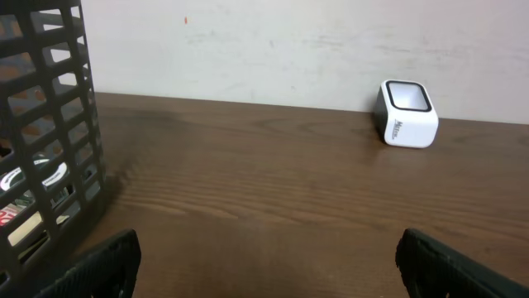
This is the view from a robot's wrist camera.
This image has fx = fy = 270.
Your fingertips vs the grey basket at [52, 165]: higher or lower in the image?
The fingertips are lower in the image.
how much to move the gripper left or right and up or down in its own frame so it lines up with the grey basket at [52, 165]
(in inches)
It's 6.8 in to the left and 1.4 in down.
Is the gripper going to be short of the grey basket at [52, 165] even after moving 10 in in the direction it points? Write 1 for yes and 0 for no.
0
